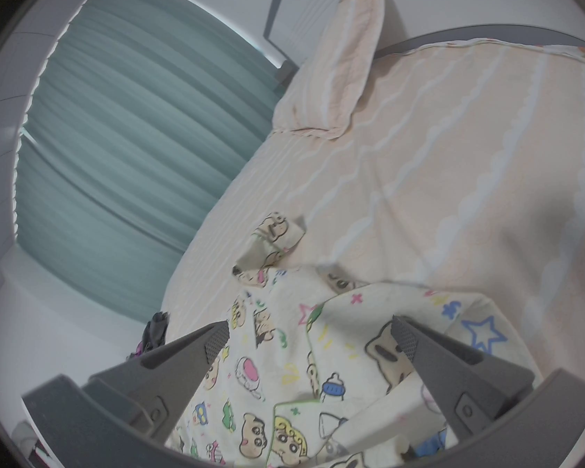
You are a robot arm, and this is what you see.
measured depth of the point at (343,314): 11 cm
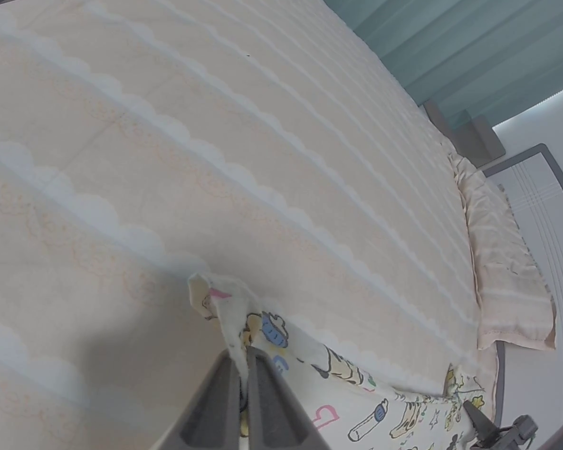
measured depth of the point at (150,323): 10 cm
